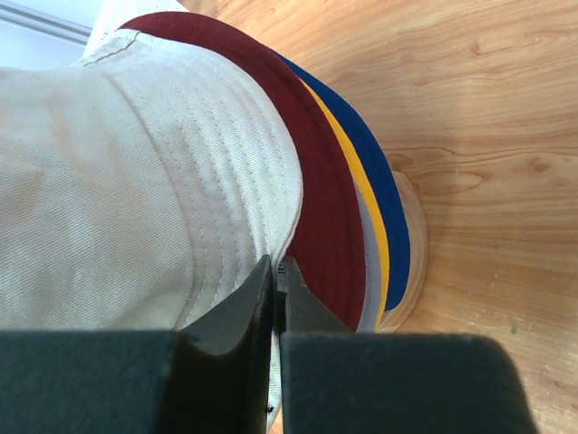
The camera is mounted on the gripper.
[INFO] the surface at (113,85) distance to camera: 15.1 cm
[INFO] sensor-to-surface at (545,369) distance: 19.4 cm
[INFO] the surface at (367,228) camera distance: 16.8 cm
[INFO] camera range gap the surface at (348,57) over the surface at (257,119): 17.0 cm
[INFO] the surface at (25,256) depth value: 12.0 cm
